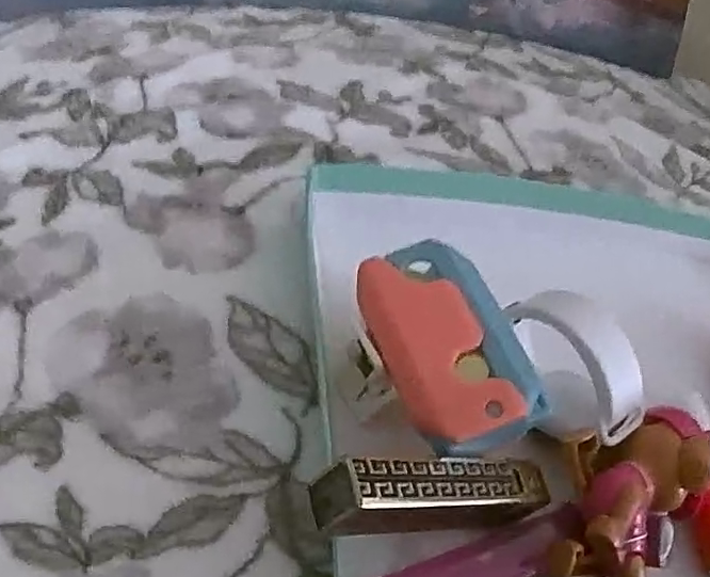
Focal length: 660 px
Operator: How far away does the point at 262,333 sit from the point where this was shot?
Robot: Somewhere near 9.8 in.
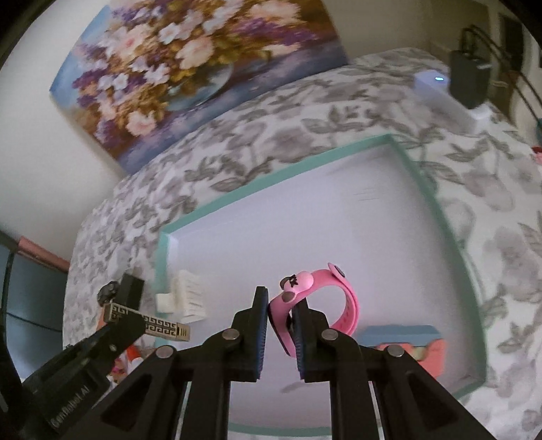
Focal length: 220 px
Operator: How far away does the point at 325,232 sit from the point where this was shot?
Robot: Somewhere near 7.5 in.
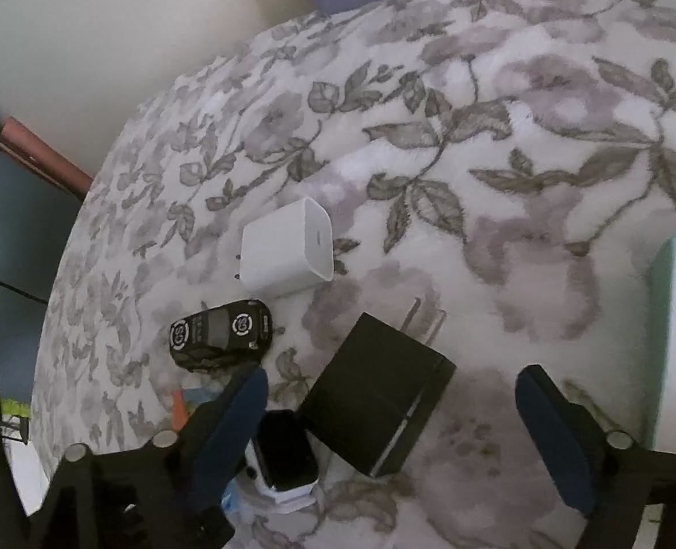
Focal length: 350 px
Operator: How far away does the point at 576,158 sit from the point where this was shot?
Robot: Somewhere near 5.1 in.
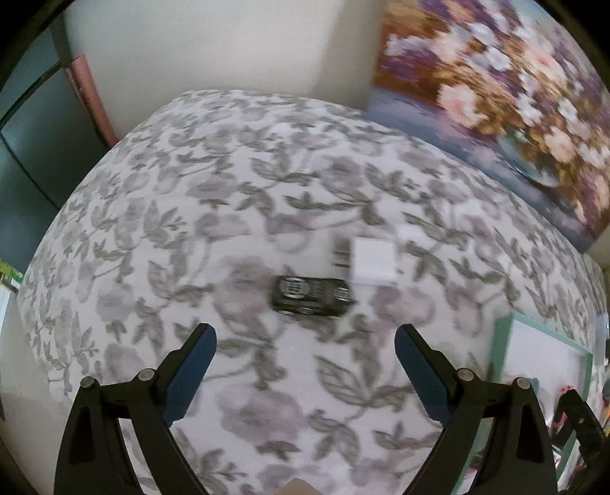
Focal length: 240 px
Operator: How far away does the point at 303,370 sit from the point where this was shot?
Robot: Somewhere near 7.3 in.
